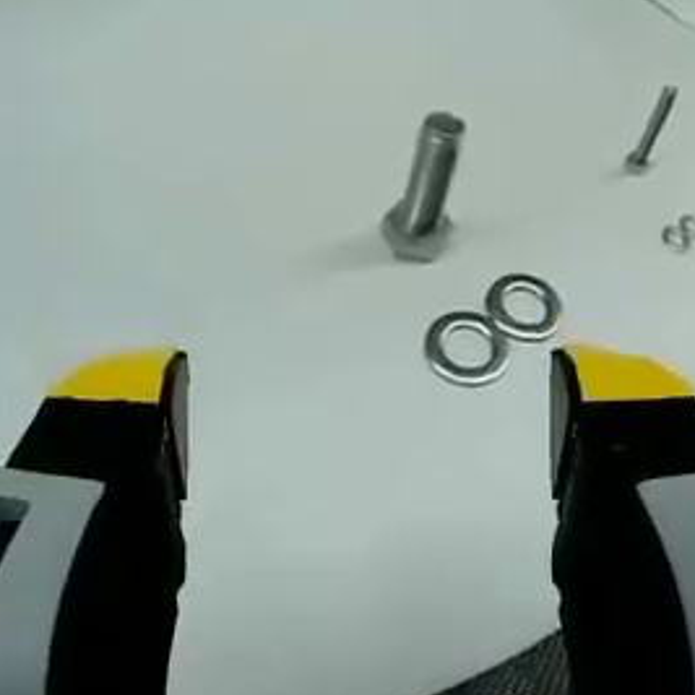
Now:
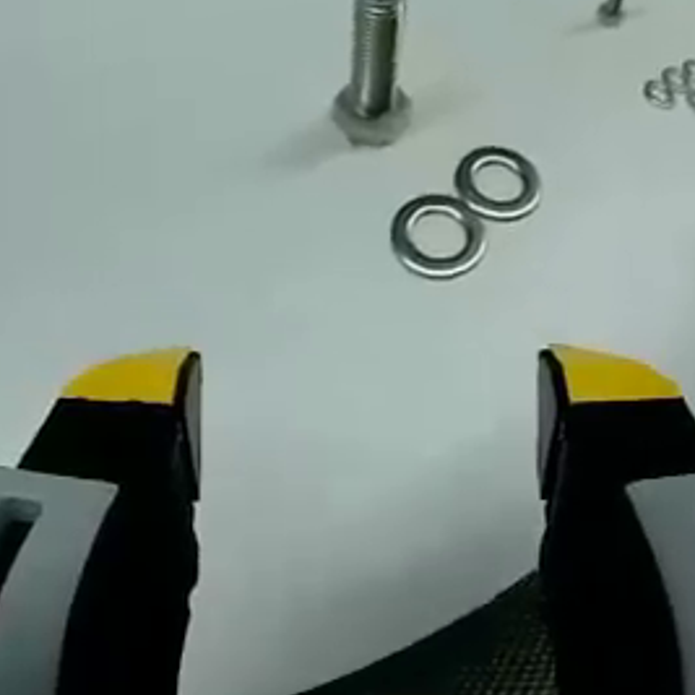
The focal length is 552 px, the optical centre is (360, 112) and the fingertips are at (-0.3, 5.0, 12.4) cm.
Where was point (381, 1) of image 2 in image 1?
[444, 132]
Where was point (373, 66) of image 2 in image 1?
[427, 189]
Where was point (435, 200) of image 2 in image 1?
[467, 317]
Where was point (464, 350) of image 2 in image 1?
[482, 449]
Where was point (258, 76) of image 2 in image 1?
[313, 184]
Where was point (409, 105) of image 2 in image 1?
[452, 229]
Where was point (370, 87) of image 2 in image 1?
[421, 208]
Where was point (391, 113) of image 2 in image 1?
[435, 234]
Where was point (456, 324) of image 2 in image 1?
[477, 427]
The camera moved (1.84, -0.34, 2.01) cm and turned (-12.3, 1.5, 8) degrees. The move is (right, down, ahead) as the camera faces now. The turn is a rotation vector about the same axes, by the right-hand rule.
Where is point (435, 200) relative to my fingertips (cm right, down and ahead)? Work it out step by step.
Same point in image 1: (467, 317)
Lens distortion: too large to triangulate
Estimated depth ≈ 21.5 cm
Right of the camera = (x − centre x) × depth ÷ focal length = (435 − 360) × 21.5 ÷ 552 = 2.9 cm
Down from the camera = (y − centre y) × depth ÷ focal length = (200 − 112) × 21.5 ÷ 552 = 3.4 cm
From the fingertips = (right, down, depth) − fingertips = (2.9, 3.4, 21.5) − (-0.3, 5.0, 12.4) = (3.2, -1.6, 9.1) cm
Is that point where the fingertips would close? no
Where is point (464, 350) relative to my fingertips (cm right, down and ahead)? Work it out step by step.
Same point in image 1: (482, 449)
Lens distortion: too large to triangulate
Estimated depth ≈ 17.3 cm
Right of the camera ≈ 3.6 cm
Down from the camera ≈ 8.1 cm
From the fingertips = (right, down, depth) − fingertips = (3.6, 8.1, 17.3) − (-0.3, 5.0, 12.4) = (3.9, 3.1, 4.9) cm
Is that point where the fingertips would close? no
